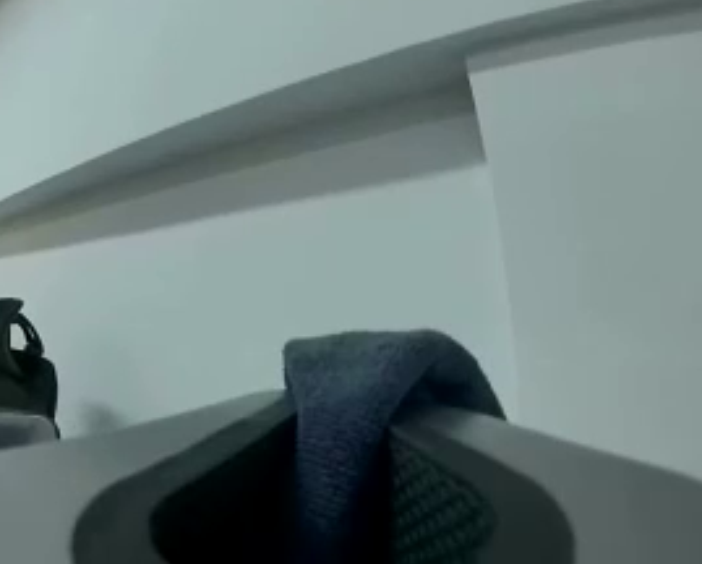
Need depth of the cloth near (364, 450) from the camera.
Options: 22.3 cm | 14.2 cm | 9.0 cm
9.0 cm
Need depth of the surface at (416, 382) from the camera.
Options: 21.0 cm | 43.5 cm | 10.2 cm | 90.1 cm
10.2 cm
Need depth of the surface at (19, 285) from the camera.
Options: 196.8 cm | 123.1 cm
123.1 cm
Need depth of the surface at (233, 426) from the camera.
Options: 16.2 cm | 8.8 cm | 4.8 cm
8.8 cm
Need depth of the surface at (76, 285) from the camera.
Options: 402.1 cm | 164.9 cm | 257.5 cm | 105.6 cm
105.6 cm
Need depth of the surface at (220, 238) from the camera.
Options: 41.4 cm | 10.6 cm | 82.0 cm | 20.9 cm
82.0 cm
